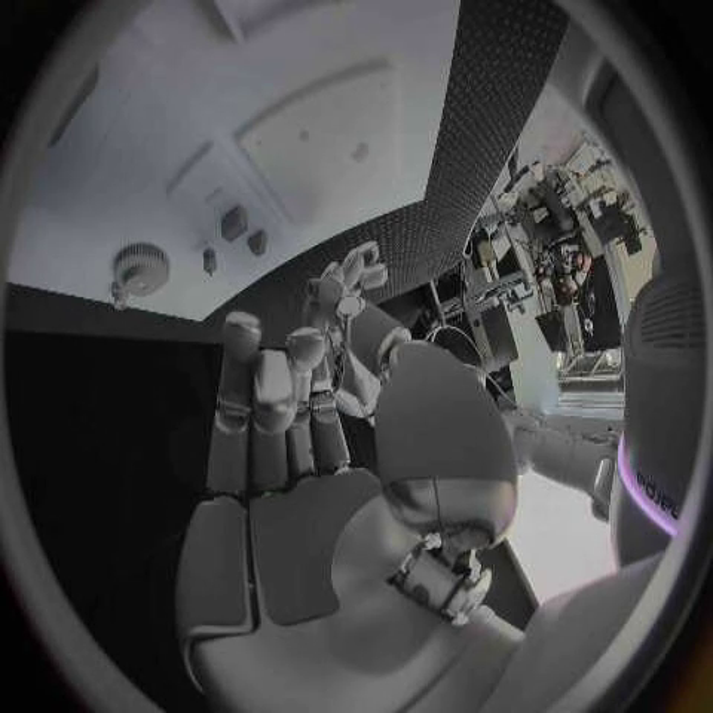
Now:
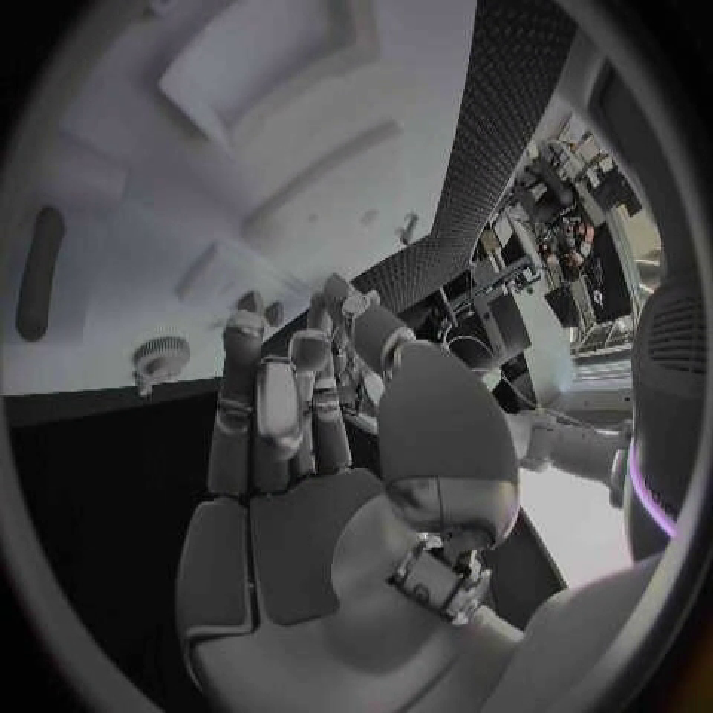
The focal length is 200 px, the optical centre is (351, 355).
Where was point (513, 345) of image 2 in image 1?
[501, 357]
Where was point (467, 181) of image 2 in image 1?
[460, 151]
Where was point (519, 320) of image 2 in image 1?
[508, 334]
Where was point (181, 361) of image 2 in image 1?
[159, 276]
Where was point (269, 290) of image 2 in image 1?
[255, 209]
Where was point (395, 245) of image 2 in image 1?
[387, 201]
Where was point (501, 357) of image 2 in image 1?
[488, 366]
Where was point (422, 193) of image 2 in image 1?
[414, 145]
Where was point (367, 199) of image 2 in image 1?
[359, 132]
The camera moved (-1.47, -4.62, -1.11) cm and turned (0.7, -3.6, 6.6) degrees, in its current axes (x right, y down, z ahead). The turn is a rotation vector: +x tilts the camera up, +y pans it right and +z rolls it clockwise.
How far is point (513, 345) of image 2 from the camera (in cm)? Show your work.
Match in image 1: (501, 357)
Lens distortion: too large to triangulate
Depth by eye ≈ 100.2 cm
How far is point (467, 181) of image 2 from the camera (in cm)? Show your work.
Match in image 1: (460, 151)
Lens distortion: too large to triangulate
Depth by eye ≈ 16.6 cm
